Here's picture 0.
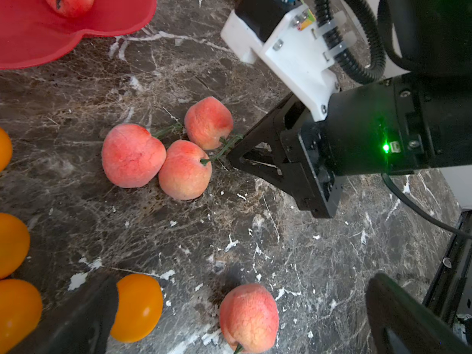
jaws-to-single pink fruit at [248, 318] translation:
Right: 5 millimeters, down: 85 millimeters, forward: 39 millimeters.
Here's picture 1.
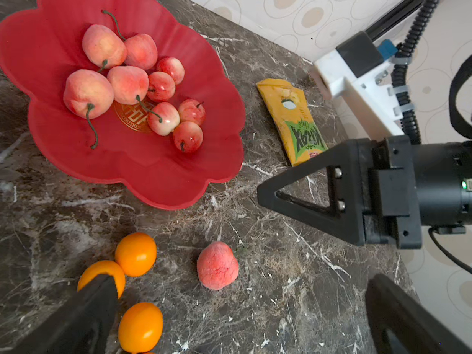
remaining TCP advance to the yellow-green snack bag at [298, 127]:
405 millimeters.
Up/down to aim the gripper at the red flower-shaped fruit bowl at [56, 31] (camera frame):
Up.
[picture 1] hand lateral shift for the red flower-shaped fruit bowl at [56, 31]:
Left: 175 millimeters.
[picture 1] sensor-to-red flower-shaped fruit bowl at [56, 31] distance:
245 millimeters.
